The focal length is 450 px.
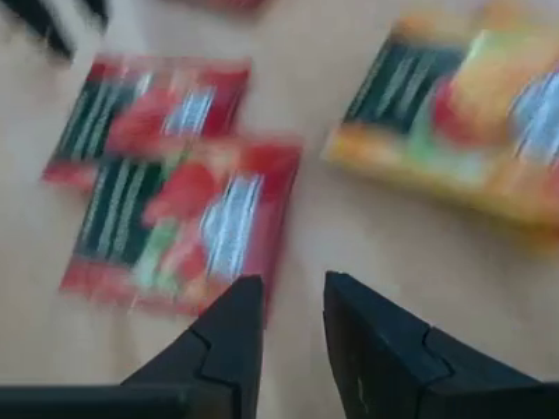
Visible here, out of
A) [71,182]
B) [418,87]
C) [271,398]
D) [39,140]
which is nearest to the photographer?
[271,398]

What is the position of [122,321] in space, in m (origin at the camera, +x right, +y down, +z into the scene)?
(-0.054, 0.039, 0.152)

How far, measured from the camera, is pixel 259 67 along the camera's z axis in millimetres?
191

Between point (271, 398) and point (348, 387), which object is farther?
point (271, 398)

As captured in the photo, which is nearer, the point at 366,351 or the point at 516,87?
the point at 366,351

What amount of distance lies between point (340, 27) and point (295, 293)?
0.378 feet

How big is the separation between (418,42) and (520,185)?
0.209 feet

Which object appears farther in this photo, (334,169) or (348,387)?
(334,169)

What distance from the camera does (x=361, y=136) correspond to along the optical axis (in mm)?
152

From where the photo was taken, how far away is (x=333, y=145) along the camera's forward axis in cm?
15.5

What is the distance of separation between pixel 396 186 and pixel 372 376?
0.287ft

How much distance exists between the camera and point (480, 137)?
0.137 meters

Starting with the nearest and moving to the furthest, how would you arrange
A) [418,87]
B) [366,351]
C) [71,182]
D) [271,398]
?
[366,351], [271,398], [418,87], [71,182]

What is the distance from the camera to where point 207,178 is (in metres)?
0.161

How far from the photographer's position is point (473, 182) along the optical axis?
0.133 metres

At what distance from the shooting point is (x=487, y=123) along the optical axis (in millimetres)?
139

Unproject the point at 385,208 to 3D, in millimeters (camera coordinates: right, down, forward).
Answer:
(34, 0, 151)

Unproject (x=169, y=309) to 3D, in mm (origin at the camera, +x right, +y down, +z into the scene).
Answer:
(-37, 34, 150)

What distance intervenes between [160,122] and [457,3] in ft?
0.418

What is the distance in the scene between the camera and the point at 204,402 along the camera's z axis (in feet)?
0.129

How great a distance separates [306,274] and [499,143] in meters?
0.069

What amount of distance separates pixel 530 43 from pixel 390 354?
0.406 feet

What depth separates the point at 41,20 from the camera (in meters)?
0.146
